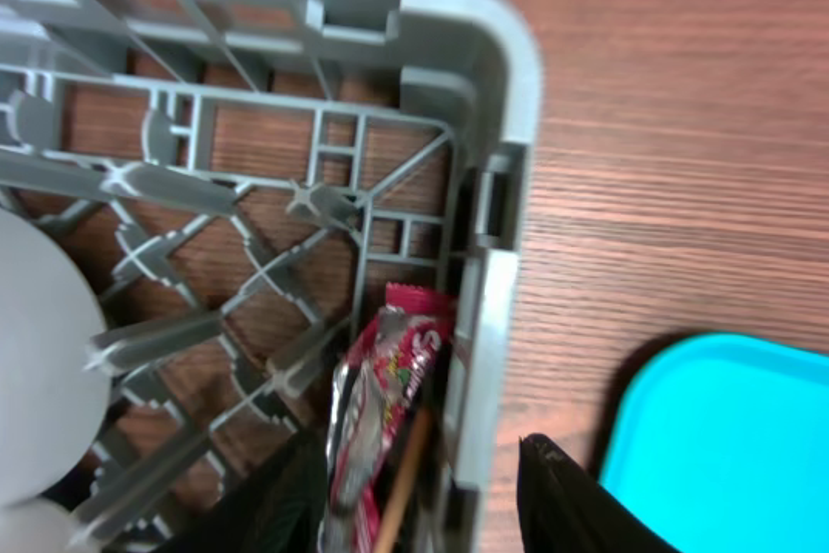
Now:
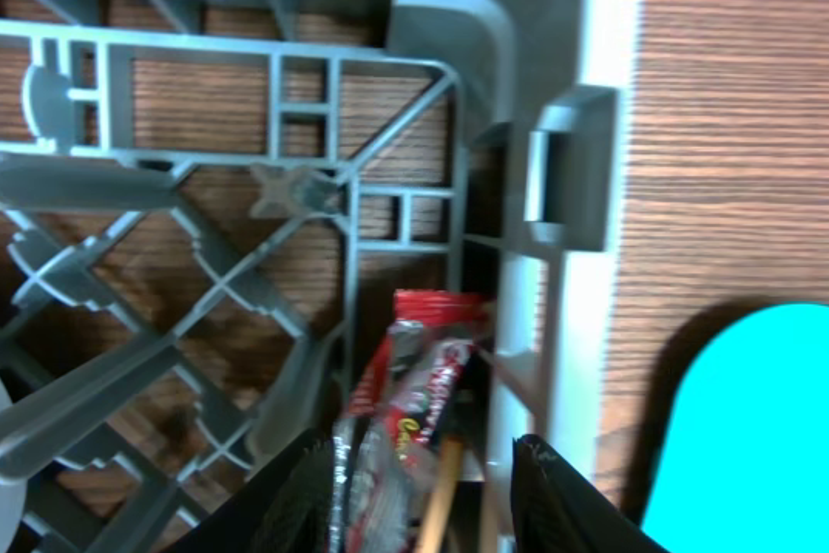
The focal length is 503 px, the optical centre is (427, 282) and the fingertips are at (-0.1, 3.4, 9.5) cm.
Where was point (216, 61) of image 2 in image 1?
[277, 112]
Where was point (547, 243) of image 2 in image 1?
[483, 247]
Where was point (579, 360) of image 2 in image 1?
[492, 331]
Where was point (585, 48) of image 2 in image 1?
[507, 114]
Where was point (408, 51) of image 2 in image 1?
[416, 112]
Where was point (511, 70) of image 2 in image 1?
[477, 129]
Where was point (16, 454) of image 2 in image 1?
[120, 355]
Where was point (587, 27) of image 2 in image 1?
[509, 99]
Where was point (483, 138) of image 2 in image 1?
[464, 179]
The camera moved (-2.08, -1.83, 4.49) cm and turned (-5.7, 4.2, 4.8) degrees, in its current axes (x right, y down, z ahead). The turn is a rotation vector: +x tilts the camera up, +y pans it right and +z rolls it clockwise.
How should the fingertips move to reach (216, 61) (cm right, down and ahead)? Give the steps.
In image 1: (277, 112)
Lens distortion: small
With the camera's turn undone = (277, 112) rotated by (5.7, -4.2, -4.8) degrees = (212, 65)
Disparity in x = 212 - 216 = -4 px, too small to triangulate
Depth ≈ 16.7 cm
Right of the camera = (x - centre x) × depth / focal length = (216 - 427) × 16.7 / 503 = -7.0 cm
Down from the camera = (y - centre y) × depth / focal length = (61 - 282) × 16.7 / 503 = -7.3 cm
From the fingertips = (right, down, depth) - fingertips = (-7.0, -7.3, 16.7) - (-0.1, 3.4, 9.5) = (-6.9, -10.7, 7.2) cm
Would the fingertips close on that exact spot? no
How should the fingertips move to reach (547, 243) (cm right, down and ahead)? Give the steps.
In image 1: (483, 247)
Lens distortion: small
With the camera's turn undone = (483, 247) rotated by (5.7, -4.2, -4.8) degrees = (441, 193)
Disparity in x = 441 - 547 = -106 px
Pixels from centre = 441 - 427 = 14 px
Depth = (focal length × move right - pixels from centre × move ahead) / disparity = (503 × (-2.08) - 14 × 4.49) / (-106) = (-1046.24 - 62.86) / (-106) = -1109.1 / (-106) = 10.5 cm
Right of the camera = (x - centre x) × depth / focal length = (547 - 427) × 10.5 / 503 = 2.5 cm
Down from the camera = (y - centre y) × depth / focal length = (243 - 282) × 10.5 / 503 = -0.8 cm
From the fingertips = (right, down, depth) - fingertips = (2.5, -0.8, 10.5) - (-0.1, 3.4, 9.5) = (2.6, -4.2, 1.0) cm
Would the fingertips close on that exact spot? no
